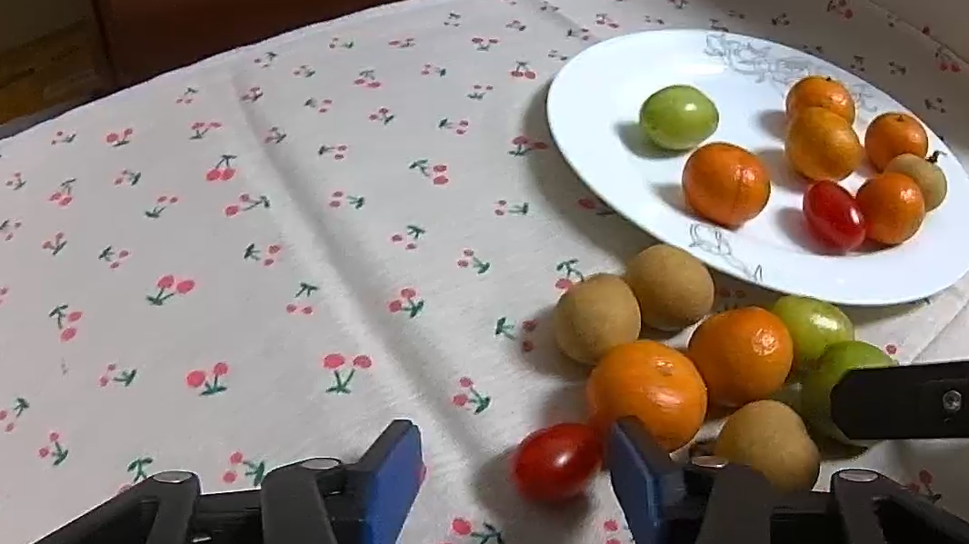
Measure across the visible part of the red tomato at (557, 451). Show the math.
Actual size ≈ 2.0 cm
Edges: (557, 424), (557, 501)
Size in the image = 501 - 424 = 77 px
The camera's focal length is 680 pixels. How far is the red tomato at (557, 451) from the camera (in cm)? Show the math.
Distance from the camera = focal length * actual size / size in the image = 680 * 2.0 / 77 = 17.7 cm
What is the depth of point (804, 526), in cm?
8.9
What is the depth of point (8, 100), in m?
0.417
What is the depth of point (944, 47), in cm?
33.6
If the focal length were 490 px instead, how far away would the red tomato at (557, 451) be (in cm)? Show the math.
Distance from the camera = focal length * actual size / size in the image = 490 * 2.0 / 77 = 12.7 cm
